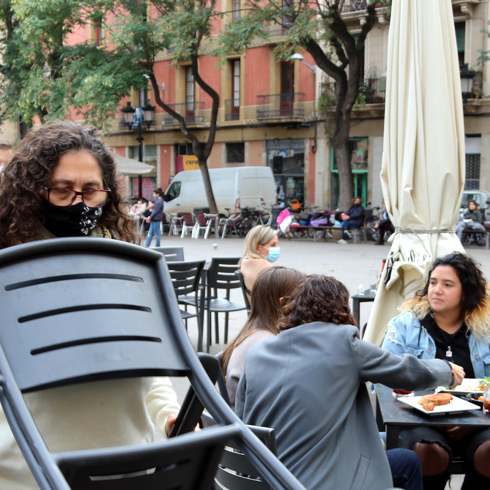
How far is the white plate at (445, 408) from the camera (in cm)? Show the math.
Endpoints: (404, 403), (478, 405)
True span ≈ 29.7 cm
Apparent span = √((478 - 404)² + (405 - 403)²) = 74 px
Focal length ≈ 930 px
Depth = focal length · true span / apparent span = 930 · 29.7 / 74 = 373.3 cm
